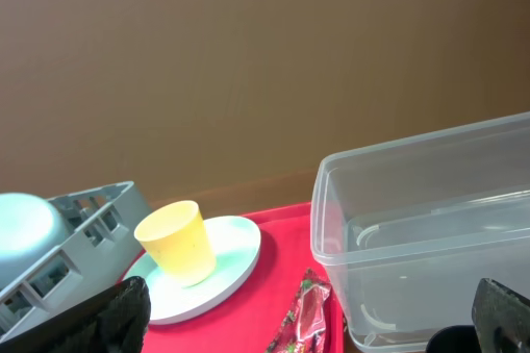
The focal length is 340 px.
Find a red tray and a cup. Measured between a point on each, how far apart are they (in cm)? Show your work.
Red tray: pixel (232, 332), depth ≈ 33.0 cm
Cup: pixel (170, 233), depth ≈ 36.3 cm
Difference across the image ≈ 11.8 cm
Depth difference = 36.3 − 33.0 = 3.3 cm
Distance = √(difference across the image² + depth difference²) = √(11.8² + 3.3²) = 12.3 cm
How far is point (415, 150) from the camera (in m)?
0.372
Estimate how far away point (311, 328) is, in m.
0.300
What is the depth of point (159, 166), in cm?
66.3
